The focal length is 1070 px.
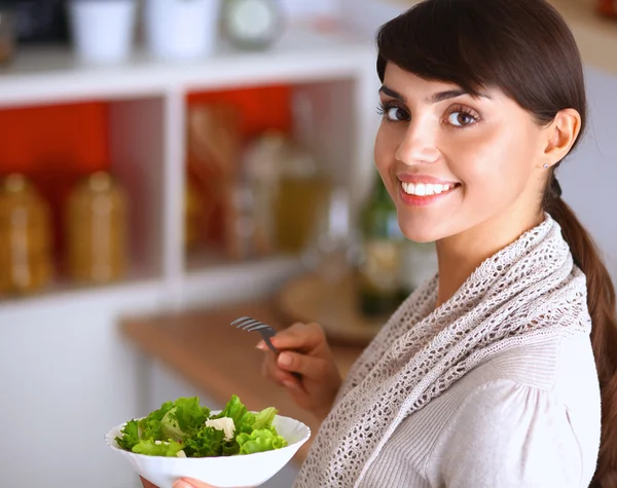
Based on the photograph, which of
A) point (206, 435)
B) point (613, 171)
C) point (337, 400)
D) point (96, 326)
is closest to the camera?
point (206, 435)

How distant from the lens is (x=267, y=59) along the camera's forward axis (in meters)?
2.32

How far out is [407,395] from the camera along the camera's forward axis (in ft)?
3.74

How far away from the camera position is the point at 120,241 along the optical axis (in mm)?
2344

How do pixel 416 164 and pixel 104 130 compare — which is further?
pixel 104 130

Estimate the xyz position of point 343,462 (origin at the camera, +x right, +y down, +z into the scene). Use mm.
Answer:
(39, 240, 1178)

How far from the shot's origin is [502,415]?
979 millimetres

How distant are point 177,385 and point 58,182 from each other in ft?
1.79

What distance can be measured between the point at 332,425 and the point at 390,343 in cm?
15

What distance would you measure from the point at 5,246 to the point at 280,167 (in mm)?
653

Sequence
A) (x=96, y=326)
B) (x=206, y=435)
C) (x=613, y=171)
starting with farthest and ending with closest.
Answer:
(x=96, y=326)
(x=613, y=171)
(x=206, y=435)

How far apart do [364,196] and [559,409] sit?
1.53 m

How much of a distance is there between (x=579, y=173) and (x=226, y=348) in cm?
85

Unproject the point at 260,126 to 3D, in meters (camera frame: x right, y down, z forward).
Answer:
(-0.12, -0.29, 2.67)

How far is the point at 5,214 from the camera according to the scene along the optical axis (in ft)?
7.22

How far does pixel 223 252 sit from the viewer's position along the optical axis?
2.54 m

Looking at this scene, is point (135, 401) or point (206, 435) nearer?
point (206, 435)

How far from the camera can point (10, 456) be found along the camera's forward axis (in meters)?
2.29

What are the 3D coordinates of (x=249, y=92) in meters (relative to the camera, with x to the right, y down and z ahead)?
(-0.15, -0.37, 2.64)

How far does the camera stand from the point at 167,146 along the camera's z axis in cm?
227

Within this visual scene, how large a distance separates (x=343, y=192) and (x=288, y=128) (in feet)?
1.00

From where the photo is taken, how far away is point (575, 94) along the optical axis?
1096mm

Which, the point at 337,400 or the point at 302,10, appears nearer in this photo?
the point at 337,400
